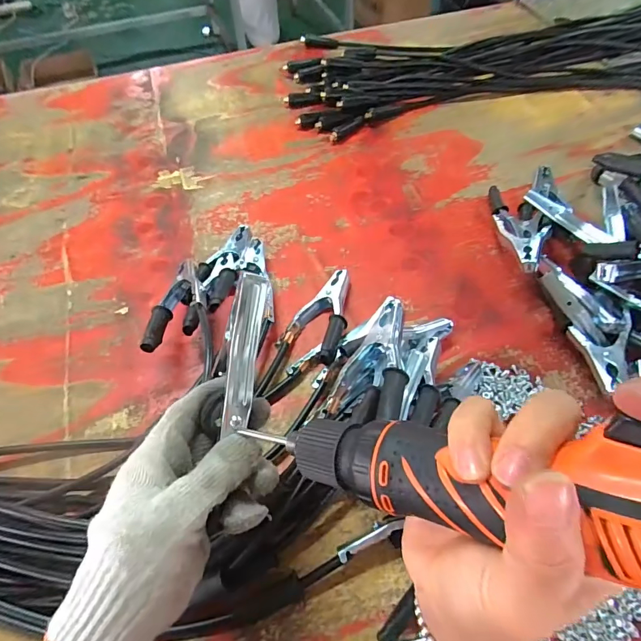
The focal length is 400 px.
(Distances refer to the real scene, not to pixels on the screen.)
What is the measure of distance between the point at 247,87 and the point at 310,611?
90.1 centimetres

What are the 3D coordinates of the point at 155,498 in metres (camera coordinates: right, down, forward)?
(-0.092, 0.099, 0.225)

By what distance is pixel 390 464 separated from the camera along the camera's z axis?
0.16 meters

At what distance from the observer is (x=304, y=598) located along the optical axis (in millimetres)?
359

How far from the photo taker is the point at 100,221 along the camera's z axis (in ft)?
2.11

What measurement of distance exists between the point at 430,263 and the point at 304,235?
188 mm

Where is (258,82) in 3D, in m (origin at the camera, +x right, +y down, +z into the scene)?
(-0.130, -0.501, 0.851)

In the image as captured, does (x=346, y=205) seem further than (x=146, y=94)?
No

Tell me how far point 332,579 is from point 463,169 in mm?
620

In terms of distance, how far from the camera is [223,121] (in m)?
0.78

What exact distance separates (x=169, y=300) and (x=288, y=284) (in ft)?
0.51

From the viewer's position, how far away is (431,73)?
81.2 centimetres

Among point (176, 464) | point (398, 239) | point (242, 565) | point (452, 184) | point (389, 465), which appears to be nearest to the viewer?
point (389, 465)

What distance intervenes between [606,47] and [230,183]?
83.5cm

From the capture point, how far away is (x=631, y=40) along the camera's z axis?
846 millimetres

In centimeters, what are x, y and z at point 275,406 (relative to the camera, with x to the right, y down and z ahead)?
(-5.1, 9.8, 46.0)

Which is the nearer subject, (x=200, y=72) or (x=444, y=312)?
(x=444, y=312)

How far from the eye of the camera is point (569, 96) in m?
0.78

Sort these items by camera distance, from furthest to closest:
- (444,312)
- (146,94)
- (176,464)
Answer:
(146,94), (444,312), (176,464)

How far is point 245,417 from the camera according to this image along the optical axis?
0.862 feet

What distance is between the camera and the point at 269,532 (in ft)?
1.15

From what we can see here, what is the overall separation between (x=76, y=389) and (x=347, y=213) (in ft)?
1.43
